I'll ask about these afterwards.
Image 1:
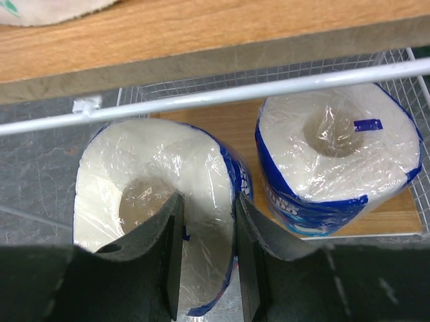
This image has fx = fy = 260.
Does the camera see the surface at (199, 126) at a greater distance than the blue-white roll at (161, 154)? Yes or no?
yes

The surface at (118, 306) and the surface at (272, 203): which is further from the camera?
surface at (272, 203)

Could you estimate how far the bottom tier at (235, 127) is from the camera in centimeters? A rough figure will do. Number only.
33

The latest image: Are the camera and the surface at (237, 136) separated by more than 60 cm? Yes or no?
no

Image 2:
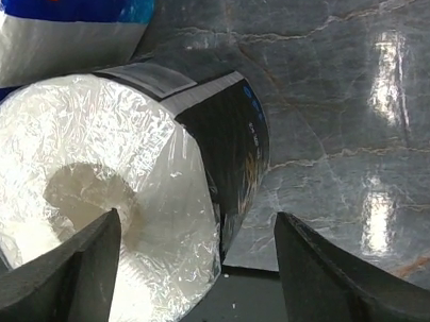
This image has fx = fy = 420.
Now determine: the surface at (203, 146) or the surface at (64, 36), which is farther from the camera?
surface at (64, 36)

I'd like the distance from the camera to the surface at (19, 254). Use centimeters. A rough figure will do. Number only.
16

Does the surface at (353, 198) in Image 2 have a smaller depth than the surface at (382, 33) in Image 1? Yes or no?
no

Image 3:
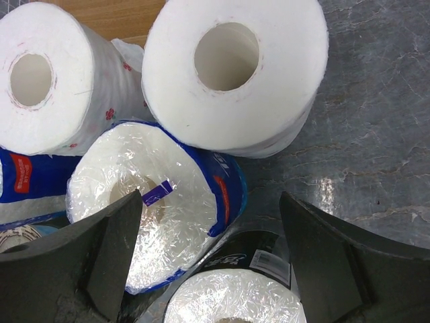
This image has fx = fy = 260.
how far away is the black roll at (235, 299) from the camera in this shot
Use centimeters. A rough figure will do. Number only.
15

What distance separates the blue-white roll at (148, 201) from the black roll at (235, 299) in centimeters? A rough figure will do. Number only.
8

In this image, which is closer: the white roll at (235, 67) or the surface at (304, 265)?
surface at (304, 265)

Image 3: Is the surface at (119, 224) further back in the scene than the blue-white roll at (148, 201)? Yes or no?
no

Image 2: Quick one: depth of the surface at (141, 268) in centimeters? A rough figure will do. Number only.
15

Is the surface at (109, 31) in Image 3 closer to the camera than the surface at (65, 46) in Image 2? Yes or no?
no

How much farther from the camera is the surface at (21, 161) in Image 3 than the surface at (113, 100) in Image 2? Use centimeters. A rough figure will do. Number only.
8

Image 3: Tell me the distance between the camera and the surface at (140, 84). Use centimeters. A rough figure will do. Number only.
22

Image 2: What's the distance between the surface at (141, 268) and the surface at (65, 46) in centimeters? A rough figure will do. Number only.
9

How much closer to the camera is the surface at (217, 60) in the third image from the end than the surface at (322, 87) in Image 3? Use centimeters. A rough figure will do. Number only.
18

